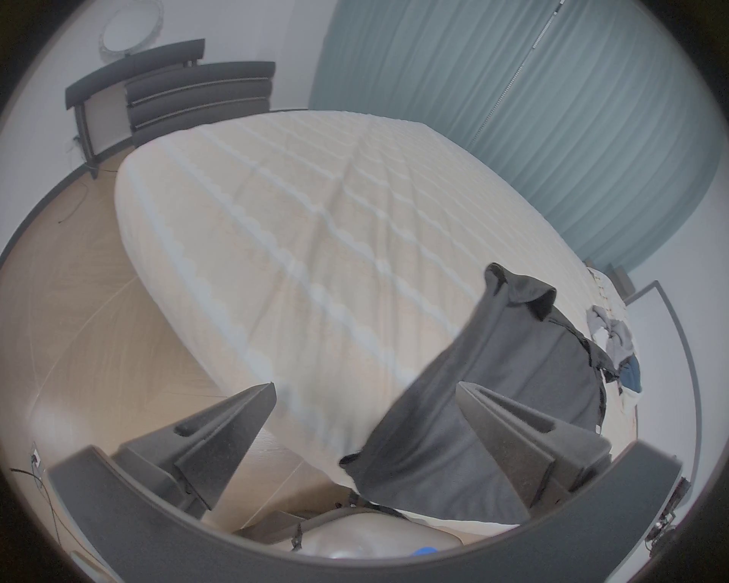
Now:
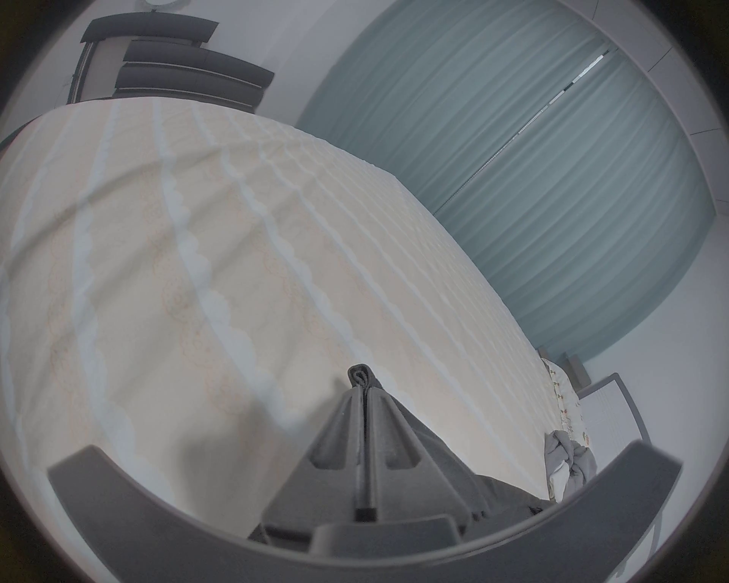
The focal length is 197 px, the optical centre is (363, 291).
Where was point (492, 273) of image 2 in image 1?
[530, 194]
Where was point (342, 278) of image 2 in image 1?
[448, 204]
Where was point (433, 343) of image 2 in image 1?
[495, 231]
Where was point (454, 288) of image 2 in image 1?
[499, 206]
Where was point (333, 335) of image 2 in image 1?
[458, 223]
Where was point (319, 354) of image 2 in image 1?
[457, 229]
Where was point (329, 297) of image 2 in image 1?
[449, 211]
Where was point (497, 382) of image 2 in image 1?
[538, 259]
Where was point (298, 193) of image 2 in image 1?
[404, 165]
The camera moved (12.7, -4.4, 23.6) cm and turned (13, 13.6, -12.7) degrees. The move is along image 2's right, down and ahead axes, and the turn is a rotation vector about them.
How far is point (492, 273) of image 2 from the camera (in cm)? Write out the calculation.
Same point in image 1: (530, 194)
Lens distortion: too large to triangulate
Depth ≈ 122.3 cm
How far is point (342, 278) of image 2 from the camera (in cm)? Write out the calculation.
Same point in image 1: (448, 204)
Lens distortion: too large to triangulate
Depth ≈ 19.1 cm
